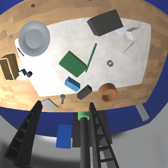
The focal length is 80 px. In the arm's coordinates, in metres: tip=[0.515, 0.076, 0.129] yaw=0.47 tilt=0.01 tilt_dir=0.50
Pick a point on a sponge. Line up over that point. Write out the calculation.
Sponge: pixel (72, 64)
Where the gripper would land: (71, 60)
Error right in the image ≈ 0.004 m
Error up in the image ≈ -0.017 m
Image right, in the arm's axes = (cos(yaw), sin(yaw)) = (cos(0.47), sin(0.47)) = (0.892, 0.453)
Image up, in the arm's axes = (-sin(yaw), cos(yaw)) = (-0.453, 0.892)
Move = error right * image right + error up * image up = 0.004 * (0.892, 0.453) + (-0.017) * (-0.453, 0.892) = (0.011, -0.013) m
New position = tip + move = (0.515, 0.076) + (0.011, -0.013) = (0.526, 0.063) m
Length of the move = sqrt(0.011^2 + (-0.013)^2) = 0.017 m
Lined up already (within 0.02 m)? 0.017 < 0.02, so yes
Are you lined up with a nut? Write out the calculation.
Nut: pixel (111, 64)
Where the gripper would land: (71, 60)
Error right in the image ≈ 0.170 m
Error up in the image ≈ -0.021 m
Image right, in the arm's axes = (cos(yaw), sin(yaw)) = (cos(0.47), sin(0.47)) = (0.892, 0.453)
Image up, in the arm's axes = (-sin(yaw), cos(yaw)) = (-0.453, 0.892)
Move = error right * image right + error up * image up = 0.170 * (0.892, 0.453) + (-0.021) * (-0.453, 0.892) = (0.161, 0.058) m
New position = tip + move = (0.515, 0.076) + (0.161, 0.058) = (0.676, 0.134) m
Length of the move = sqrt(0.161^2 + 0.058^2) = 0.171 m
Lined up (within 0.02 m)? 0.171 >= 0.02, so no
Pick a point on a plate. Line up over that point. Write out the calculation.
Plate: pixel (34, 38)
Where the gripper would land: (71, 60)
Error right in the image ≈ -0.153 m
Error up in the image ≈ 0.094 m
Image right, in the arm's axes = (cos(yaw), sin(yaw)) = (cos(0.47), sin(0.47)) = (0.892, 0.453)
Image up, in the arm's axes = (-sin(yaw), cos(yaw)) = (-0.453, 0.892)
Move = error right * image right + error up * image up = -0.153 * (0.892, 0.453) + 0.094 * (-0.453, 0.892) = (-0.179, 0.015) m
New position = tip + move = (0.515, 0.076) + (-0.179, 0.015) = (0.336, 0.091) m
Length of the move = sqrt((-0.179)^2 + 0.015^2) = 0.180 m
Lined up already (within 0.02 m)? 0.180 >= 0.02, so no
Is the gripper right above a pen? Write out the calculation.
Pen: pixel (91, 57)
Where the gripper would land: (71, 60)
Error right in the image ≈ 0.077 m
Error up in the image ≈ 0.008 m
Image right, in the arm's axes = (cos(yaw), sin(yaw)) = (cos(0.47), sin(0.47)) = (0.892, 0.453)
Image up, in the arm's axes = (-sin(yaw), cos(yaw)) = (-0.453, 0.892)
Move = error right * image right + error up * image up = 0.077 * (0.892, 0.453) + 0.008 * (-0.453, 0.892) = (0.065, 0.042) m
New position = tip + move = (0.515, 0.076) + (0.065, 0.042) = (0.580, 0.118) m
Length of the move = sqrt(0.065^2 + 0.042^2) = 0.077 m
Lined up (within 0.02 m)? 0.077 >= 0.02, so no
